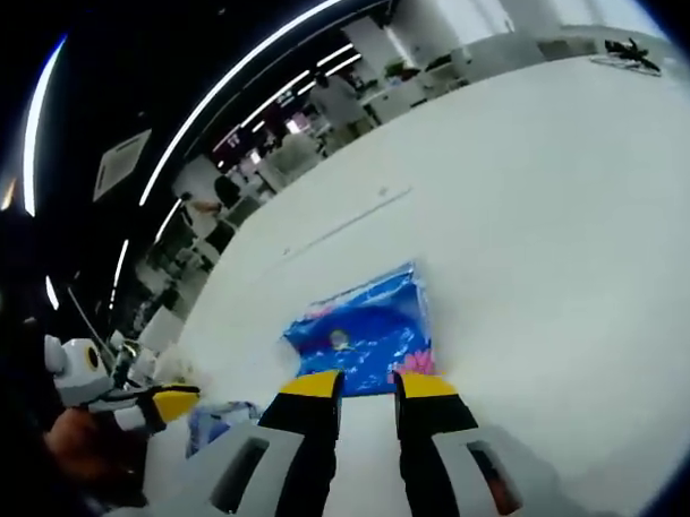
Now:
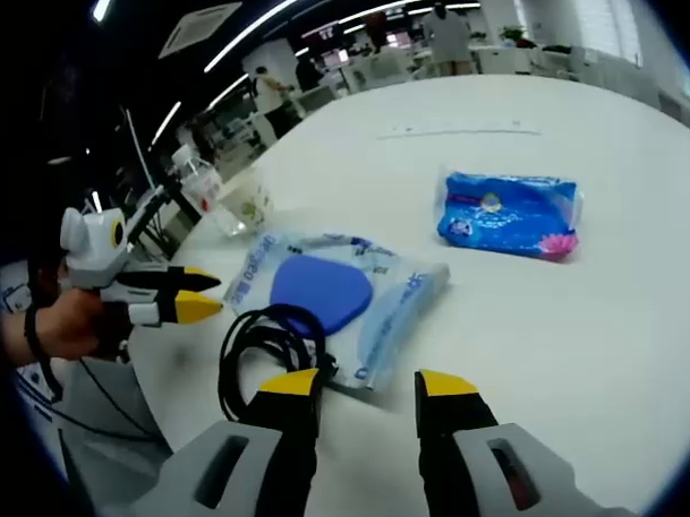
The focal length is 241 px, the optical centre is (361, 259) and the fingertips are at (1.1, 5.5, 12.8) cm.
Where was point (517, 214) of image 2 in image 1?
[369, 339]
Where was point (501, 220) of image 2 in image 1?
[355, 354]
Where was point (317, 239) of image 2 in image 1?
[224, 407]
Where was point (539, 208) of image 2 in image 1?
[390, 323]
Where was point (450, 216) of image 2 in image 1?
[305, 368]
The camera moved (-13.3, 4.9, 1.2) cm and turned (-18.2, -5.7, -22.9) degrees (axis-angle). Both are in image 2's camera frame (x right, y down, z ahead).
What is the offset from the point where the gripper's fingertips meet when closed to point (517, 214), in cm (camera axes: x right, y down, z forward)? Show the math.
In image 1: (369, 339)
Lens distortion: too large to triangulate
Depth by eye ≈ 18.3 cm
Right of the camera ≈ 14.0 cm
Down from the camera ≈ -4.1 cm
Offset = (right, down, depth) - fingertips = (14.0, -4.1, 18.3) - (1.1, 5.5, 12.8) = (12.9, -9.6, 5.5) cm
Between the fingers? no
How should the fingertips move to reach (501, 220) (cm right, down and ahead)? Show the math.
In image 1: (355, 354)
Lens distortion: too large to triangulate
Depth by eye ≈ 18.8 cm
Right of the camera ≈ 12.5 cm
Down from the camera ≈ -3.6 cm
Offset = (right, down, depth) - fingertips = (12.5, -3.6, 18.8) - (1.1, 5.5, 12.8) = (11.4, -9.1, 6.0) cm
Between the fingers? no
